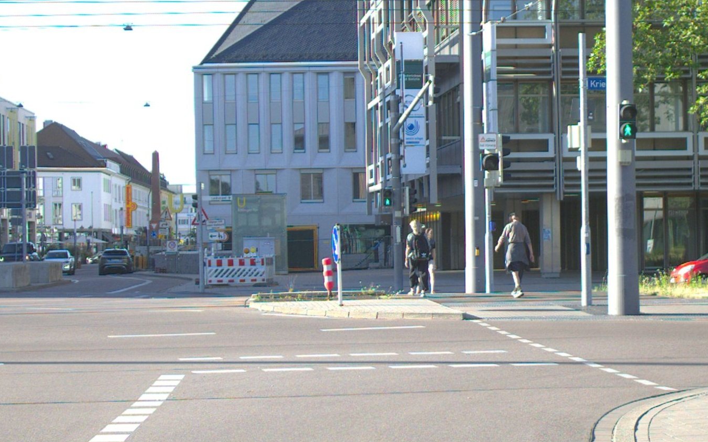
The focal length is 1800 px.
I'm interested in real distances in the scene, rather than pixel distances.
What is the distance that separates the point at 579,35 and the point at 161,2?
114 ft

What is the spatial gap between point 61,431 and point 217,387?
3.83m

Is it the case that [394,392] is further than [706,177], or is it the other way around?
[706,177]

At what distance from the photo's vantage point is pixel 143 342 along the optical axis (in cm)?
2339

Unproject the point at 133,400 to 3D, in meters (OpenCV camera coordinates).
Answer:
(-1.98, 1.60, 16.24)

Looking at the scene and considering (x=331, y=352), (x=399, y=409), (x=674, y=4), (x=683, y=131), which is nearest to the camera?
(x=399, y=409)

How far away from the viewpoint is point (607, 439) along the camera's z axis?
12935mm

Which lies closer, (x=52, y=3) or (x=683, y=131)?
(x=52, y=3)

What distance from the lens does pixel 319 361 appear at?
20371 mm

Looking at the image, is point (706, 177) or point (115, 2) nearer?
point (115, 2)

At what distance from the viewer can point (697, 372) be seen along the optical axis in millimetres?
19014

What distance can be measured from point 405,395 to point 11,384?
4.02 meters

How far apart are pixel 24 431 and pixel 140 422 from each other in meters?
0.99

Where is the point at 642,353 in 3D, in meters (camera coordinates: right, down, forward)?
(3.40, 1.56, 21.26)

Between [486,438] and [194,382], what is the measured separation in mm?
5584

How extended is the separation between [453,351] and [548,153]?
140ft

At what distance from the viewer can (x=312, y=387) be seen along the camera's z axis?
17.4m

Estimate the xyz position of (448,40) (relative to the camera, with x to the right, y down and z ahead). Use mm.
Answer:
(3410, -6519, 65425)

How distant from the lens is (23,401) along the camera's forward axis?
1609 centimetres

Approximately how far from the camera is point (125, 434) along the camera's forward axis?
528 inches

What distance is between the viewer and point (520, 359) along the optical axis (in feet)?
67.9

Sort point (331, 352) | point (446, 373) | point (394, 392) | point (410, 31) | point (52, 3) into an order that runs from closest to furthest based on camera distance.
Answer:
point (394, 392) < point (446, 373) < point (331, 352) < point (52, 3) < point (410, 31)

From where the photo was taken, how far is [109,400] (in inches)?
639
